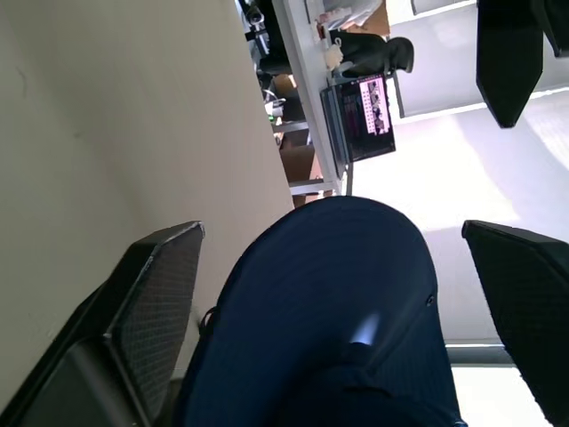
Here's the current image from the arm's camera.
Q1. Tell me how far it is between pixel (496, 307) and pixel (188, 249). (Unit: millimetres)
A1. I'd say 82mm.

Q2. Tell me how far it is between pixel (131, 374) and pixel (160, 248). (Unit: millimetres)
A2. I'd say 24mm.

Q3. Tell me how far it is between pixel (365, 344) and pixel (178, 241). (Unit: millimetres)
A3. I'd say 100mm.

Q4. Quick one: pixel (178, 241) or pixel (131, 374), which is farther out from the camera?
A4. The more distant is pixel (178, 241).

Q5. the depth at pixel (496, 307)? (Unit: millimetres)
A5. 90mm.

Q6. Which is farther from the spot the photo was taken from, pixel (188, 249) or pixel (365, 344)?
A6. That's pixel (365, 344).

Q7. how far away is pixel (160, 248) from the camera in this shot
(Unit: millimetres)
A7. I'd say 73mm.

